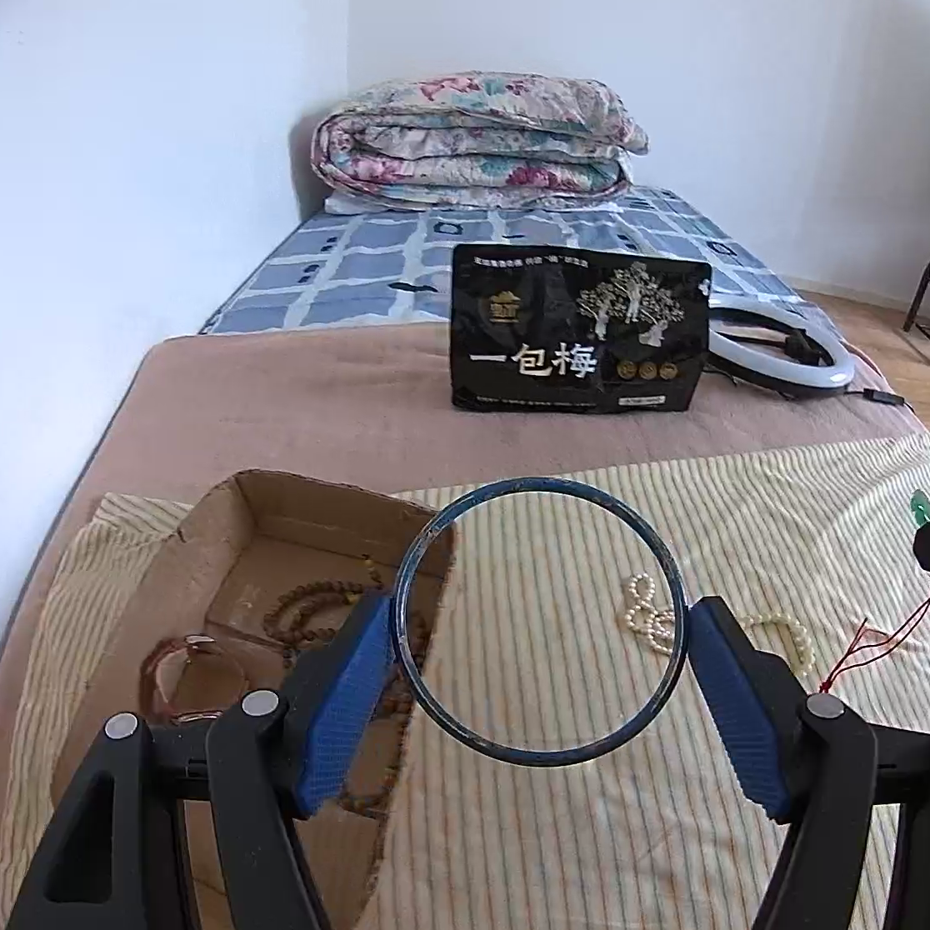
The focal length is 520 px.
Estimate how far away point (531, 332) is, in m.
0.435
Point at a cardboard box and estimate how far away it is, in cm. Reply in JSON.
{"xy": [304, 501], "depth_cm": 30.6}
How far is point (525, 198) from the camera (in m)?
1.049
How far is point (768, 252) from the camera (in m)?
1.656
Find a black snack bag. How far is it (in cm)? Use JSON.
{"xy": [578, 339], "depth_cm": 44.5}
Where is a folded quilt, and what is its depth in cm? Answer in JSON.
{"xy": [478, 144], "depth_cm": 94.7}
